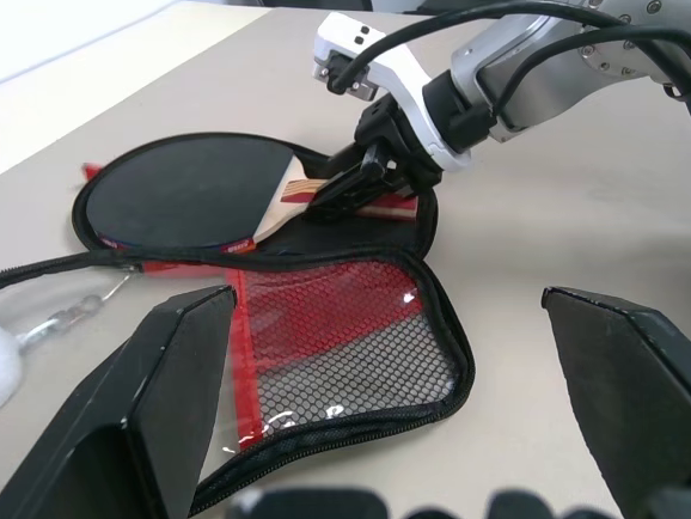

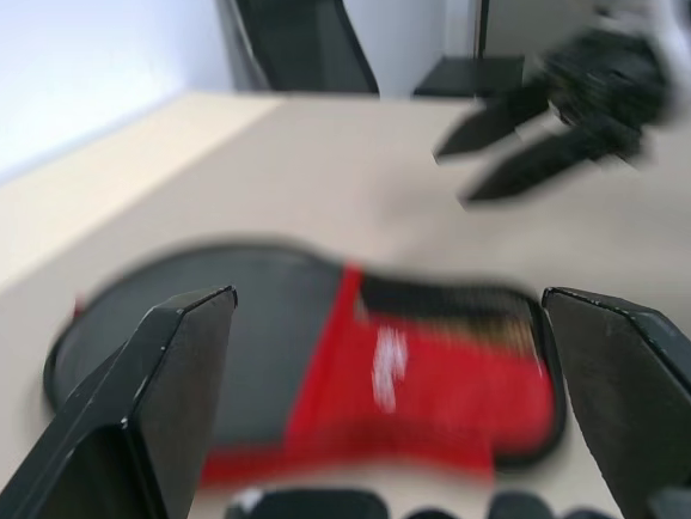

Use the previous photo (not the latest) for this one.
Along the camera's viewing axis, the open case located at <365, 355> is 25 cm out.
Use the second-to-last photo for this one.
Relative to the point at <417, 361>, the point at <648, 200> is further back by 10 cm.
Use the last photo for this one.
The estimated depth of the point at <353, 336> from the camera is 28 cm.
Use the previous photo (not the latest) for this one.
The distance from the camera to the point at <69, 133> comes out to 47 cm.
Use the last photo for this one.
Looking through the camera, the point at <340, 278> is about 34 cm away.
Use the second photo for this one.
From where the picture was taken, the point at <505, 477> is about 21 cm away.
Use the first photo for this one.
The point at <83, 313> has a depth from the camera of 29 cm.
